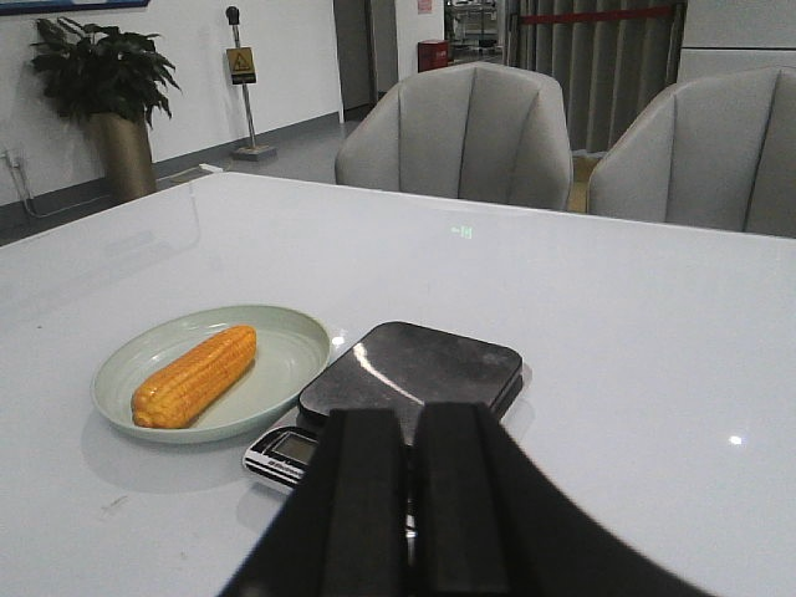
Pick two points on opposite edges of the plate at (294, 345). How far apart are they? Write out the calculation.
Physical span ≈ 19.1 cm
Edges: (96, 403), (330, 345)
Apparent span = √((330 − 96)² + (403 − 345)²) = 241 px
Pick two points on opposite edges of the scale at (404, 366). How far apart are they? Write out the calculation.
Physical span ≈ 20.2 cm
Edges: (263, 434), (505, 347)
Apparent span = √((505 − 263)² + (434 − 347)²) = 257 px
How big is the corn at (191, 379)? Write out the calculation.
Physical span ≈ 12.6 cm
Edges: (140, 426), (249, 327)
Apparent span = √((249 − 140)² + (426 − 327)²) = 147 px
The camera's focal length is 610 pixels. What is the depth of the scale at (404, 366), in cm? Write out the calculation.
Distance from the camera = focal length × physical span / apparent span = 610 × 20.2 / 257 = 47.9 cm
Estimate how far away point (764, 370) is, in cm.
52.1
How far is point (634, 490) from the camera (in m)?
0.41
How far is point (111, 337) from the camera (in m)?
0.64
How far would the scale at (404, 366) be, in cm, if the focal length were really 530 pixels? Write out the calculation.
Distance from the camera = focal length × physical span / apparent span = 530 × 20.2 / 257 = 41.7 cm
